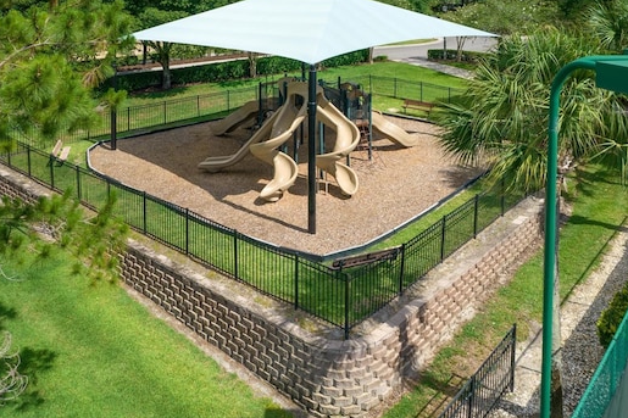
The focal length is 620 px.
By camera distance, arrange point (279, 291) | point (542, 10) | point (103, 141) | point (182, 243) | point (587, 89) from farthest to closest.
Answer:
point (542, 10) > point (103, 141) > point (182, 243) > point (279, 291) > point (587, 89)

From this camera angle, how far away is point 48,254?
894 cm

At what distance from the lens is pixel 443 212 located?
49.9ft

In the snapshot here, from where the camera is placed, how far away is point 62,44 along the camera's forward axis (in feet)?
31.8

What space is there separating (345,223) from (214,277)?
3885 millimetres

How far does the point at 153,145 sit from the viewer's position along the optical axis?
2114cm

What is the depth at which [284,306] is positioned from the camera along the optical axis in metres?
10.4

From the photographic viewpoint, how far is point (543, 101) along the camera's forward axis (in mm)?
9215

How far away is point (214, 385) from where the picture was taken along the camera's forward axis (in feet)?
33.6

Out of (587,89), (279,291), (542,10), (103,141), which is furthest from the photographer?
(542,10)

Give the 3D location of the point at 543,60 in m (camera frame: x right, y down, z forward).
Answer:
(3.53, -2.29, 9.53)

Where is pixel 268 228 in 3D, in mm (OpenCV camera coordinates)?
(-1005, 436, 13983)

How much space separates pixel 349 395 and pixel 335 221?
5674 millimetres

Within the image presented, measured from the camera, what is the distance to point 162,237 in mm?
13181

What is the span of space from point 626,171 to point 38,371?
9.97 metres

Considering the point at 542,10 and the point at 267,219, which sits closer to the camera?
the point at 267,219

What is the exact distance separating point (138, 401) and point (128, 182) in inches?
347

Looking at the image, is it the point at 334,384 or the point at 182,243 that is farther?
the point at 182,243

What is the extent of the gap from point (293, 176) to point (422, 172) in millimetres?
4582

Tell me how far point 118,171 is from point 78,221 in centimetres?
958

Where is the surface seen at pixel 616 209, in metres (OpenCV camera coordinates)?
(8.32, 0.00, 16.97)

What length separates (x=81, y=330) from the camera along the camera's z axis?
1178 centimetres

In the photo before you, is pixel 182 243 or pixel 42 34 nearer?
pixel 42 34
